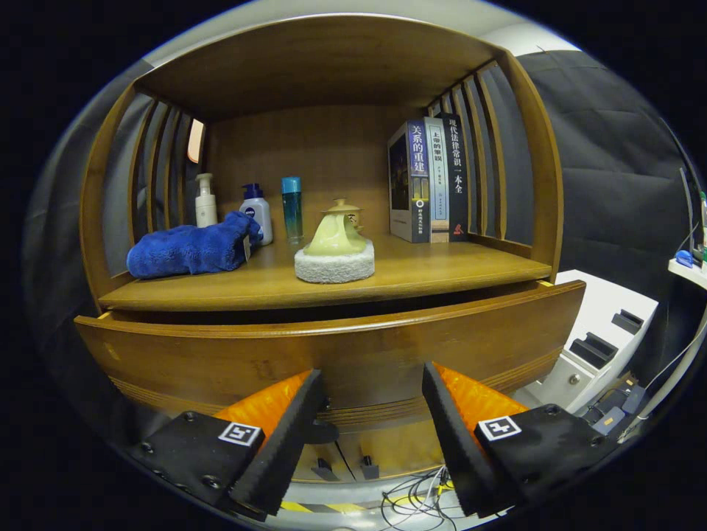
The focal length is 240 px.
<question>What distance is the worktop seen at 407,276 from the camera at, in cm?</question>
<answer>approx. 21.4 centimeters</answer>
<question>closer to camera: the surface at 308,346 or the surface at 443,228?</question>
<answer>the surface at 308,346</answer>
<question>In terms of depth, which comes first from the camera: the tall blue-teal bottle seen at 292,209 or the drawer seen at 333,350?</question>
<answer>the drawer</answer>
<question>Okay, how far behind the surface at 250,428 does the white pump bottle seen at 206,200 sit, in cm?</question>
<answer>approx. 34.7 centimeters</answer>
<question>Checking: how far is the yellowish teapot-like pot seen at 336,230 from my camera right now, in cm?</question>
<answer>approx. 22.5 centimeters</answer>
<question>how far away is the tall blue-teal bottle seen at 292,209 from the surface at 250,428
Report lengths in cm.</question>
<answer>approx. 43.8 centimeters</answer>
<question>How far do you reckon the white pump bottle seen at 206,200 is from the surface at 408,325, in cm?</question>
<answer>approx. 47.5 centimeters</answer>
